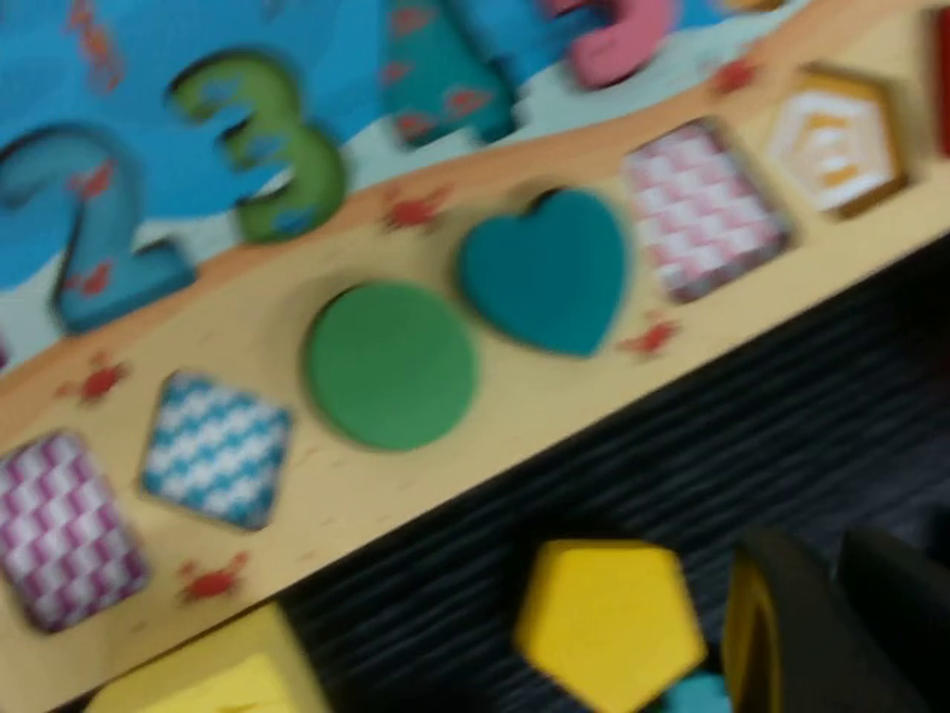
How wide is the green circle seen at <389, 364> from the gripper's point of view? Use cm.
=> around 3 cm
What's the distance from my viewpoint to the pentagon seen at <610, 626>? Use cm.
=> around 18 cm
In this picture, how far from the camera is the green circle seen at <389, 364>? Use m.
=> around 0.17 m
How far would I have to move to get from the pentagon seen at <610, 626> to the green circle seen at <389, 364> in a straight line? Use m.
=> around 0.07 m
